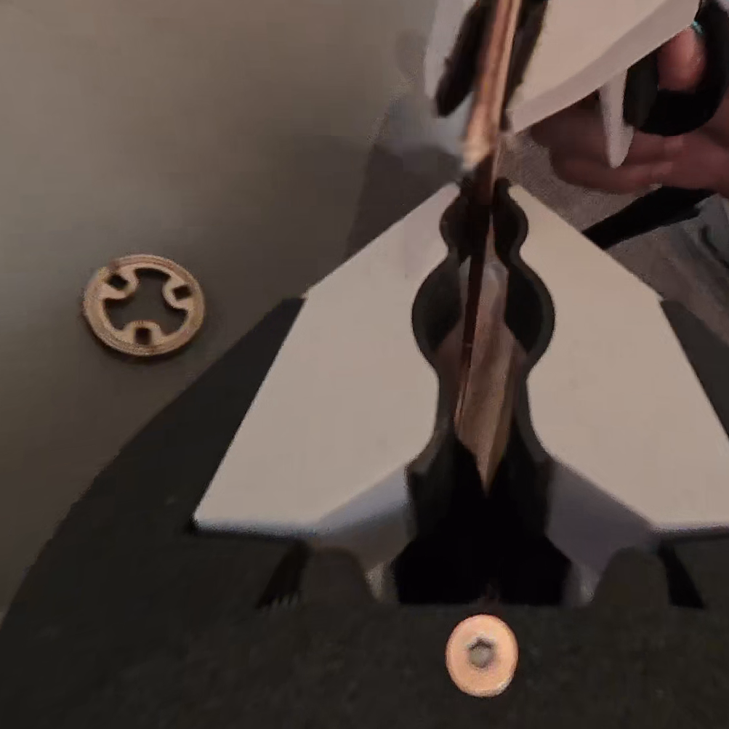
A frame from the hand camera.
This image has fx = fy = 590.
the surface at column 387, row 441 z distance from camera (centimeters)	7.7
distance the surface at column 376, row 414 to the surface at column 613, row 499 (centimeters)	3.1
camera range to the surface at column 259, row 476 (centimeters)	7.7
